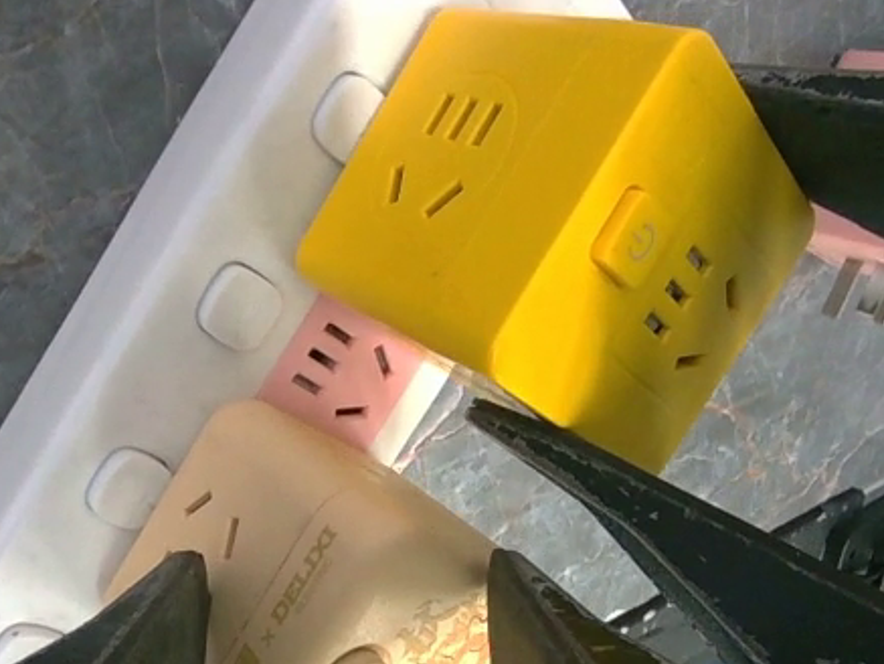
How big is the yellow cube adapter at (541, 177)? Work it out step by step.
Physical span ~ 7.9 cm
Opposite edges: (391, 92), (766, 306)
Apparent span = sqrt((766 - 391)**2 + (306 - 92)**2) = 432 px
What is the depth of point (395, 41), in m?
0.166
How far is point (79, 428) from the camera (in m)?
0.171
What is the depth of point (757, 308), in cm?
15.8
